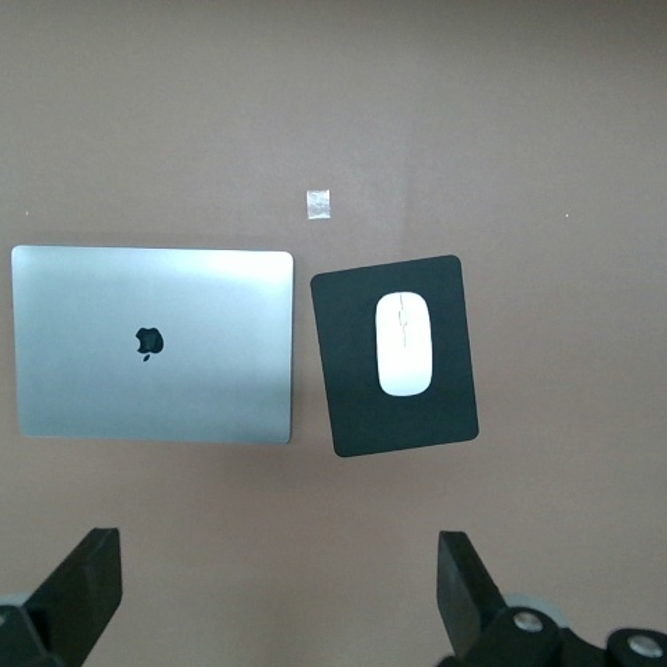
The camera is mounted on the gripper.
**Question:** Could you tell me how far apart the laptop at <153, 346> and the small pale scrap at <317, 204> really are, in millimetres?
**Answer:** That's roughly 234 mm.

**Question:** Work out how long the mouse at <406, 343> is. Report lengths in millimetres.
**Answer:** 113 mm end to end.

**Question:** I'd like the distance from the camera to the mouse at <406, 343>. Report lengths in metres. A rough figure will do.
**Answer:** Approximately 0.59 m.

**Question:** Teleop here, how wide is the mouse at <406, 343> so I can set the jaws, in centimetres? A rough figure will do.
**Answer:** I'd put it at 6 cm.

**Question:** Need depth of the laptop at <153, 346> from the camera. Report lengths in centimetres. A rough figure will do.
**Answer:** 58 cm or so.

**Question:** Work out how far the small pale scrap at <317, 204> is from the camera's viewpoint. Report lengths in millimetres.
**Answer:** It's roughly 574 mm from the lens.

